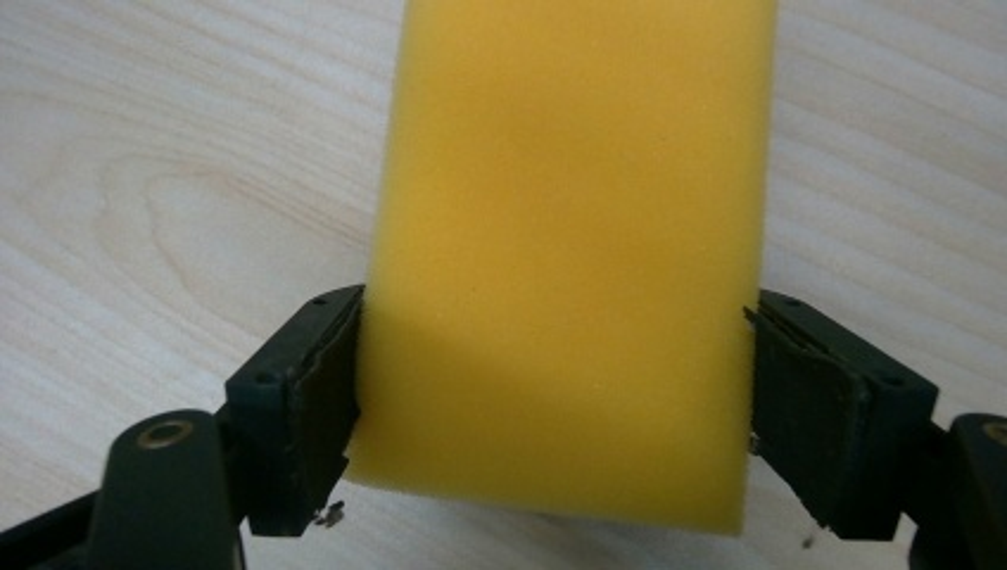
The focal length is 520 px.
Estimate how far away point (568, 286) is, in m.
0.088
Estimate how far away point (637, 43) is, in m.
0.091
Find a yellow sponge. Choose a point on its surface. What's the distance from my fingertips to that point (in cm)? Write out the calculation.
Where the fingertips would meet: pixel (543, 314), depth ≈ 11.2 cm
Yellow sponge: pixel (554, 385), depth ≈ 8.6 cm
Forward = object depth − fingertip depth = 8.6 − 11.2 = -2.6 cm
Right of the fingertips ≈ 0.0 cm
Down from the fingertips ≈ 1.0 cm
Straight-line distance = √(forward² + right² + down²) = √((-2.6)² + 0.0² + 1.0²) = 2.8 cm
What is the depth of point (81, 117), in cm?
13.3
